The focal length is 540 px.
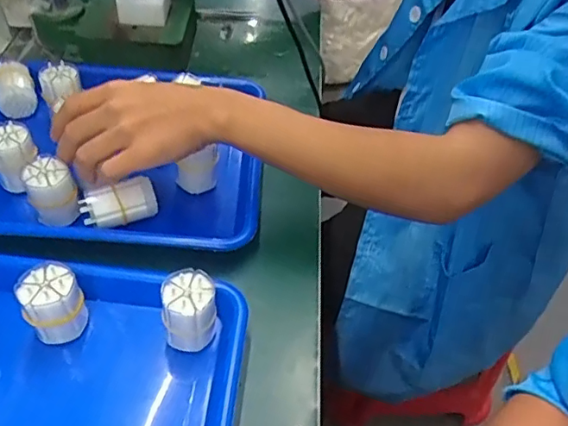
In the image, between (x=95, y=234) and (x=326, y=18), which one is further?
(x=326, y=18)

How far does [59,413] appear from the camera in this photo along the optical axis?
401mm

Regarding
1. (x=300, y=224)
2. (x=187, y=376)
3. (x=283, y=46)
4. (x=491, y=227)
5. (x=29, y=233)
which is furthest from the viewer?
(x=283, y=46)

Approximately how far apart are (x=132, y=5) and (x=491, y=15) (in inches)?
16.17

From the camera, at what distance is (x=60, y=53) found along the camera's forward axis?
2.268ft

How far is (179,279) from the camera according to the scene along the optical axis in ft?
1.308

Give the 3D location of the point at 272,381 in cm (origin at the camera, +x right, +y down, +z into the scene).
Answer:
(-1.1, 15.6, 50.0)

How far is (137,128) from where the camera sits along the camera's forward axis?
17.22 inches

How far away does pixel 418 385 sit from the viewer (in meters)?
0.812

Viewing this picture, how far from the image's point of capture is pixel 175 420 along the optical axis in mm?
391

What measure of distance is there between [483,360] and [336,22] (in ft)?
4.566

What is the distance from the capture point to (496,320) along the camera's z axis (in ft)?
2.625

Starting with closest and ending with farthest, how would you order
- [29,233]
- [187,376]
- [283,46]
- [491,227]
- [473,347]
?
1. [187,376]
2. [29,233]
3. [491,227]
4. [283,46]
5. [473,347]

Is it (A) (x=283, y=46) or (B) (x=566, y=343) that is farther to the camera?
(A) (x=283, y=46)

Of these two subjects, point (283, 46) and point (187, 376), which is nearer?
point (187, 376)

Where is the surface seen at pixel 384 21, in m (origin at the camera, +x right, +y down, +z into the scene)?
(0.355, -0.678, 1.904)

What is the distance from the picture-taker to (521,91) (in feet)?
1.388

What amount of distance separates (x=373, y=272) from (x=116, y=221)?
1.223 feet

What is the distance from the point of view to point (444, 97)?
63.7cm

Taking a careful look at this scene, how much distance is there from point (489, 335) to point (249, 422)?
1.528ft

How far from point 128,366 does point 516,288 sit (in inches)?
22.49

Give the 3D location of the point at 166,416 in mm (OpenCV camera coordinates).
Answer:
(-87, 150, 398)

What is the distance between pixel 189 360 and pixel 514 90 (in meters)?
0.332
